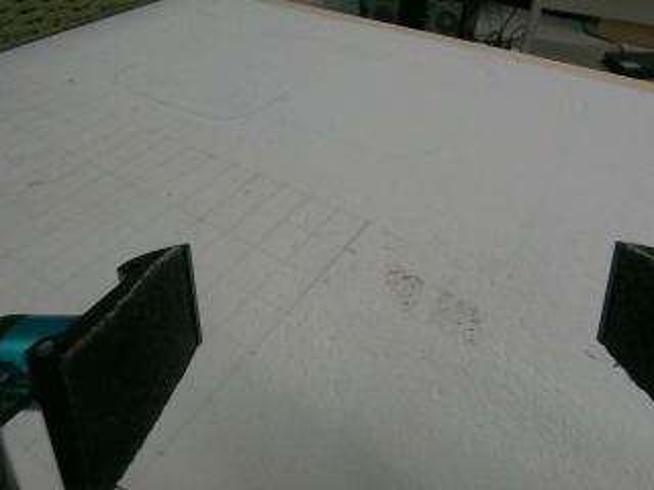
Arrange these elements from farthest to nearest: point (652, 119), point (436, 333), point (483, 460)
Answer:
point (652, 119)
point (436, 333)
point (483, 460)

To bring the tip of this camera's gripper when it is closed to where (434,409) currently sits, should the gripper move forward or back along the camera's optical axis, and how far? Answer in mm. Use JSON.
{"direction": "forward", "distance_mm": 52}

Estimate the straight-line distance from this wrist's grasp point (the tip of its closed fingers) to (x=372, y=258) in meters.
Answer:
0.11

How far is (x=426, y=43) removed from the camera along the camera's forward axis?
0.42 meters

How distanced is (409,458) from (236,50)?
38.3 centimetres

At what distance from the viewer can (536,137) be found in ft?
0.97

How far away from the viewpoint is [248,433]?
0.526ft

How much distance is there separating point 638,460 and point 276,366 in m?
0.13

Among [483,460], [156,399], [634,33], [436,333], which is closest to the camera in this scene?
[156,399]

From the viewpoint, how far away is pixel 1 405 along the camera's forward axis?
6.0 centimetres

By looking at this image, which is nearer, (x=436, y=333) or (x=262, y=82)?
(x=436, y=333)

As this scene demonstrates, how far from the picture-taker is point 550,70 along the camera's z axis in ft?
1.23

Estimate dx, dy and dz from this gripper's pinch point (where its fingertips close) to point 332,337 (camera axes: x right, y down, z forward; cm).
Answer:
(-1.3, 3.3, 7.6)

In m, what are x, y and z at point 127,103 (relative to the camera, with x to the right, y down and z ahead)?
(-0.150, -0.108, 0.343)

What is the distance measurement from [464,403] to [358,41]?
36.4cm

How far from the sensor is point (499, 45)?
6.445 feet

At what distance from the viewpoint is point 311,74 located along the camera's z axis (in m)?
0.37

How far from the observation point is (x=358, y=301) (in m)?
0.20

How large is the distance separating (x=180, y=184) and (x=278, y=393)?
14.9cm

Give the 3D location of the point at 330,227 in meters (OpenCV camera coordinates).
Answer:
(0.002, -0.009, 0.237)

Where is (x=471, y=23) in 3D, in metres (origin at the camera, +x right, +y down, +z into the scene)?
(0.552, -0.849, 1.662)

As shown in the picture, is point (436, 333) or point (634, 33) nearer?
point (436, 333)

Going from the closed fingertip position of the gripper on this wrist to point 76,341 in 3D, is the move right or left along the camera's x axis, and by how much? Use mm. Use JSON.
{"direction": "left", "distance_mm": 46}

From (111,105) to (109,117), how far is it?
0.064ft

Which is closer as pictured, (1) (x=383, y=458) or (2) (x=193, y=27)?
(1) (x=383, y=458)

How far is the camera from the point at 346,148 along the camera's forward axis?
0.29 m

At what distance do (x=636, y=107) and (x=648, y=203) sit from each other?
0.417ft
